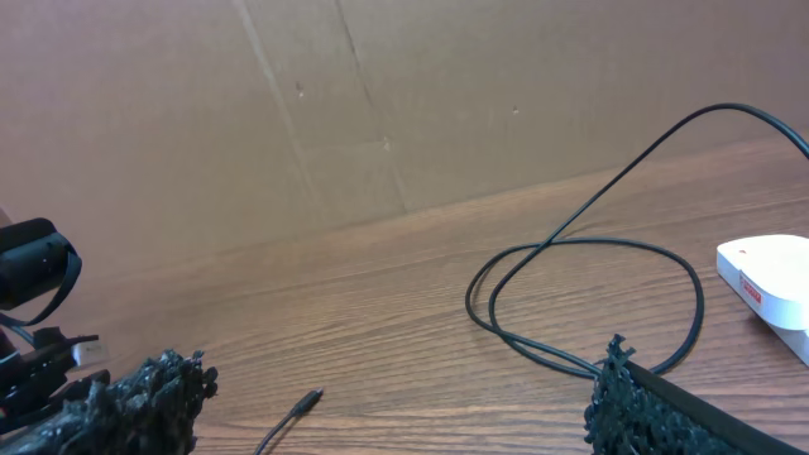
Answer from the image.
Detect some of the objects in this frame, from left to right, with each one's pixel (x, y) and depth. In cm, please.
- black cable: [312, 397], 35.5 cm
- white plastic device: [770, 273], 25.9 cm

